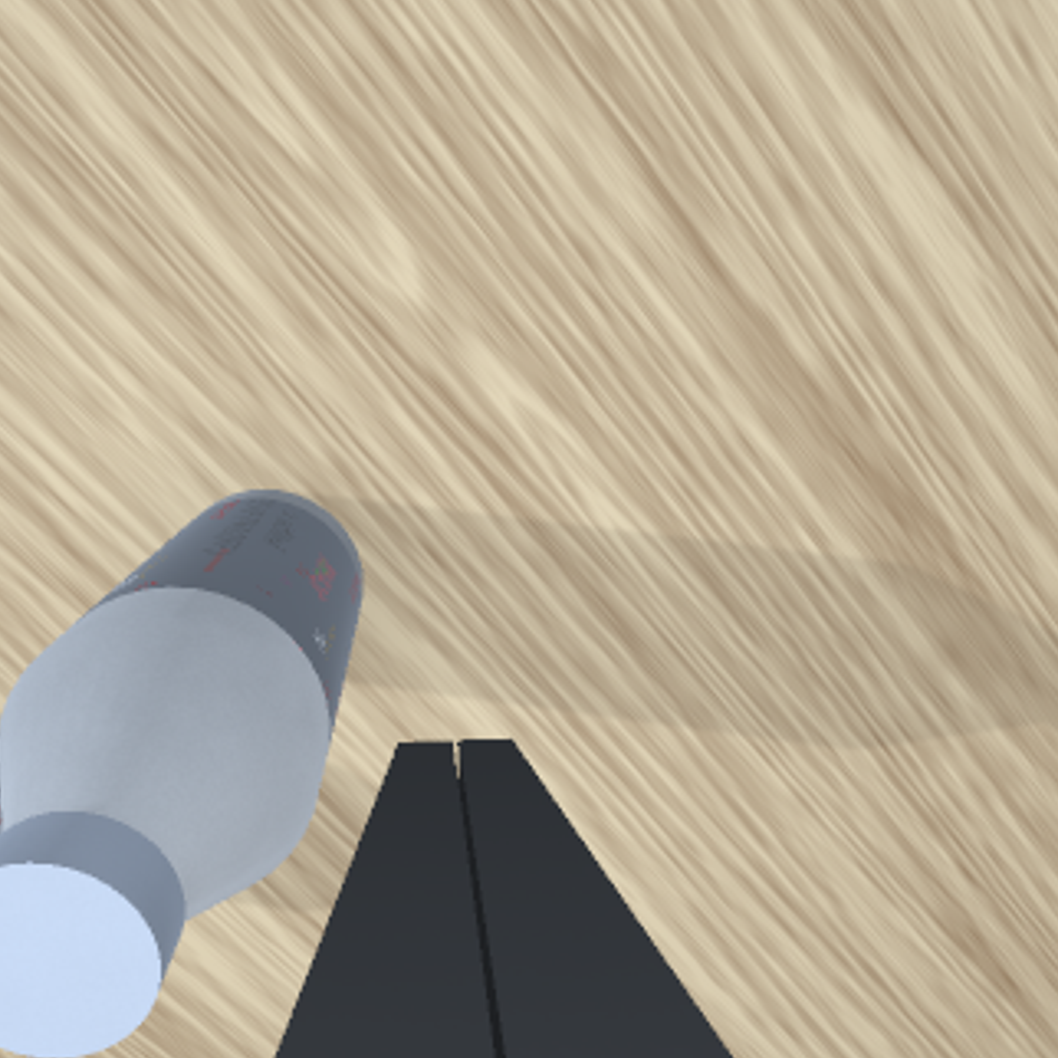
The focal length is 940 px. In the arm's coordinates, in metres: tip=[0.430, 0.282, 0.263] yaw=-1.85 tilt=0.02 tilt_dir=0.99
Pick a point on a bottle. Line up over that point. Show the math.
Bottle: at (152, 773)
Where the gripper would land: (438, 507)
Error right in the picture ≈ -0.045 m
Error up in the picture ≈ -0.009 m
Picture right, in the arm's axes = (cos(yaw), sin(yaw)) = (cos(-1.85), sin(-1.85)) = (-0.276, -0.961)
Picture up, in the arm's axes = (-sin(yaw), cos(yaw)) = (0.961, -0.276)
Move = error right × picture right + error up × picture up = -0.045 × (-0.276, -0.961) + (-0.009) × (0.961, -0.276) = (0.004, 0.046) m
Target = tip + move = (0.430, 0.282) + (0.004, 0.046) = (0.434, 0.328) m
Length of the move = √(0.004² + 0.046²) = 0.046 m
Already lined up (within 0.02 m)? 0.046 ≥ 0.02, so no
